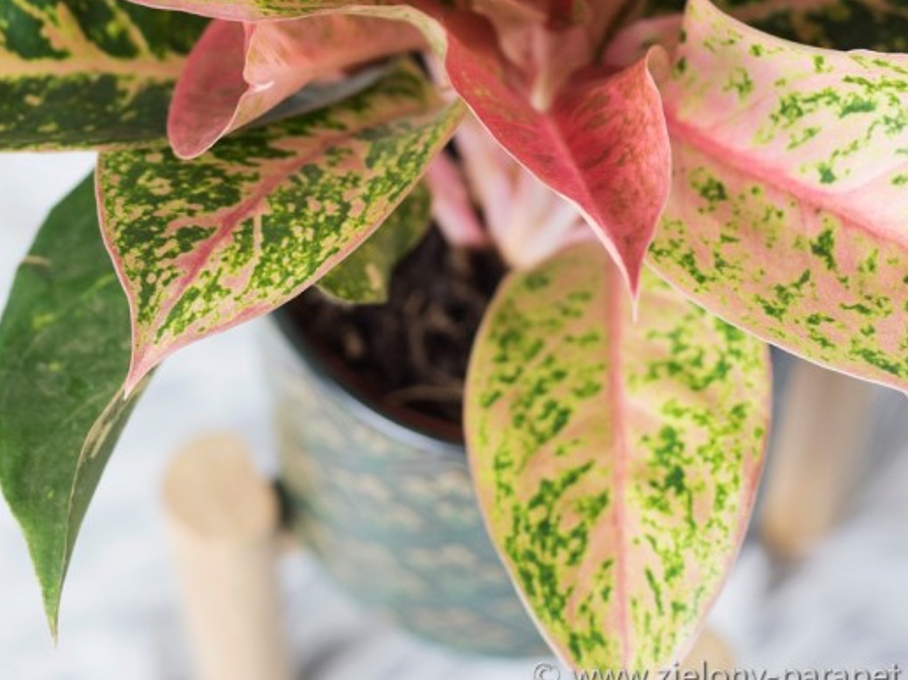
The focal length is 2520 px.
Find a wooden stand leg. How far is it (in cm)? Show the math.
Location: (814, 457)
Endpoints: (785, 557), (836, 373)
Apparent span = √((836 − 785)² + (557 − 373)²) = 191 px
True span ≈ 6.1 cm
Distance = focal length × true span ÷ apparent span = 2520 × 6.1 ÷ 191 = 80.5 cm
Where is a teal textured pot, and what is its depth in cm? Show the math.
Location: (389, 508)
Endpoints: (266, 340), (504, 652)
Apparent span = √((504 − 266)² + (652 − 340)²) = 392 px
True span ≈ 10.6 cm
Distance = focal length × true span ÷ apparent span = 2520 × 10.6 ÷ 392 = 68.1 cm
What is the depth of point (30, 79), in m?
0.532
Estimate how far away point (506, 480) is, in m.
0.544
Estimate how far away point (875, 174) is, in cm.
49.4
